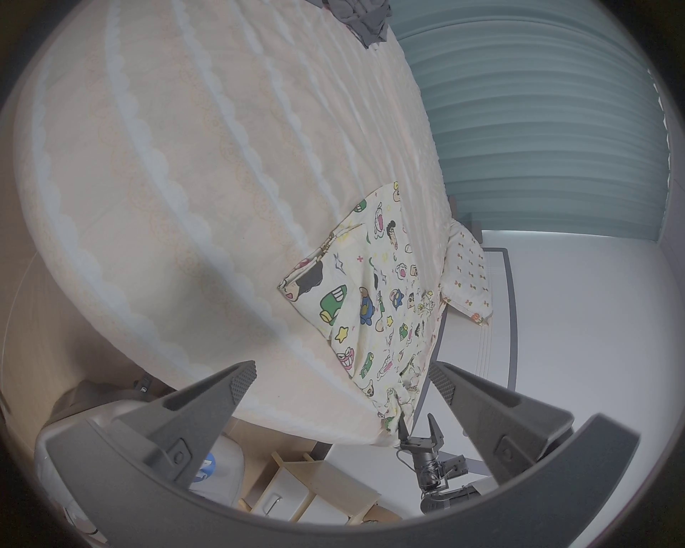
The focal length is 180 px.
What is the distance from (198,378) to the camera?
115mm

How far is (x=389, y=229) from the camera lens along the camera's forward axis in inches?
14.21

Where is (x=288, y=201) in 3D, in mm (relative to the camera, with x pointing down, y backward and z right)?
(-73, -176, -53)

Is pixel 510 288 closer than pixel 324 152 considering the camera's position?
No

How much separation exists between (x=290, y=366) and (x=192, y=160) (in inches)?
8.36

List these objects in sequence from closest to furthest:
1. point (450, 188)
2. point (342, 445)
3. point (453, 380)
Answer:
point (453, 380) < point (342, 445) < point (450, 188)

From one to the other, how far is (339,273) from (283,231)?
2.91 inches

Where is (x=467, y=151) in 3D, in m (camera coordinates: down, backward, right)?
(-0.923, -1.056, 0.946)

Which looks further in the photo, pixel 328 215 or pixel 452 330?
pixel 452 330

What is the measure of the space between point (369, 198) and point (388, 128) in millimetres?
241

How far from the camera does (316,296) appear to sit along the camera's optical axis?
182 mm

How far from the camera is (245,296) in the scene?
146 mm

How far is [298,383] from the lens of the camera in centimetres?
19.6

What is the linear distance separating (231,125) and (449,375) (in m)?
0.234

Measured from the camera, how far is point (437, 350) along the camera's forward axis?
0.908 meters

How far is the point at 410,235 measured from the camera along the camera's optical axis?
0.475 metres

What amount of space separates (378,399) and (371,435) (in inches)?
6.01

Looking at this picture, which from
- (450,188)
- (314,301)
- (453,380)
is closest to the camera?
(453,380)

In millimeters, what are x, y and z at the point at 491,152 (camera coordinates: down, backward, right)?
(-897, -963, 1102)

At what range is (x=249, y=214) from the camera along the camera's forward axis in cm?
14.5

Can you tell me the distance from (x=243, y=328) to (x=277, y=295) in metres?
0.043

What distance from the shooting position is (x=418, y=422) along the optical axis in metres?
0.672

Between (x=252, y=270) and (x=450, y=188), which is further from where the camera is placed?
(x=450, y=188)
